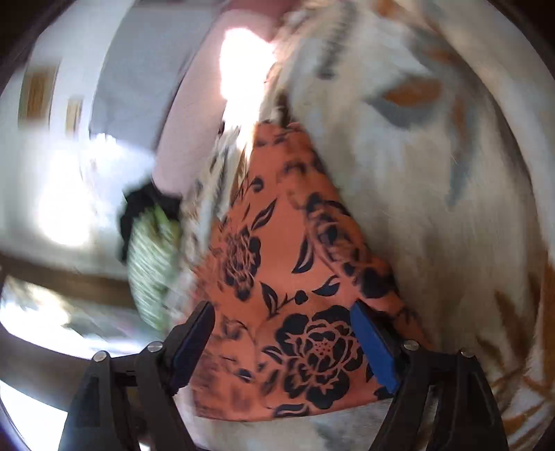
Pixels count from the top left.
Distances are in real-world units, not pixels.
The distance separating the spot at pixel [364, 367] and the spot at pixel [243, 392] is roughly 13.7 cm.
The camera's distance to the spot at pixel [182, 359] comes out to 6.9 cm.
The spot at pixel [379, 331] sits 7.9 cm from the camera.
